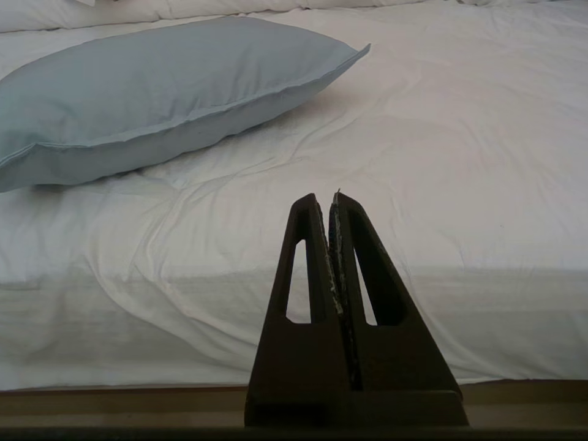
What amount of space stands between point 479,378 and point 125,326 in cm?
50.0

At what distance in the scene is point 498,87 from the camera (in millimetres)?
729

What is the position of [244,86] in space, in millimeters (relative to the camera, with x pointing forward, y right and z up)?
(559, -72, 190)

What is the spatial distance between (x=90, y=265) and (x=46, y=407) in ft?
1.096

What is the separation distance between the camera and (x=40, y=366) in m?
0.586

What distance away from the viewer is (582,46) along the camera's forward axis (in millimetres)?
850

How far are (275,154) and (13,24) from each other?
1037mm

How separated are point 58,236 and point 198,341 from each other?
0.731 feet

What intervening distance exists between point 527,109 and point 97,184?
69.7cm

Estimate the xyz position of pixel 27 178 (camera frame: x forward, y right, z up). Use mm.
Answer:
(469, -317, 50)

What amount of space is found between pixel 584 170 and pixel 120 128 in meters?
0.622

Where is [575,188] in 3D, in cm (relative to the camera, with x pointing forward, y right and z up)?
(51.0, 37.0, 4.2)

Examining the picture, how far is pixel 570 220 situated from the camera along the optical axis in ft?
1.553

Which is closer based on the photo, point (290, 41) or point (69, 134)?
point (69, 134)

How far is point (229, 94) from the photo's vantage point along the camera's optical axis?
0.552m

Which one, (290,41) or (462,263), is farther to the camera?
(290,41)

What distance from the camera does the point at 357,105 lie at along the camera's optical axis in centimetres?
70.9

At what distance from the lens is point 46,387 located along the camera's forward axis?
620 millimetres

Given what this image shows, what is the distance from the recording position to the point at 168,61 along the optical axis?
0.529 m

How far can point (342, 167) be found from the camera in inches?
22.43
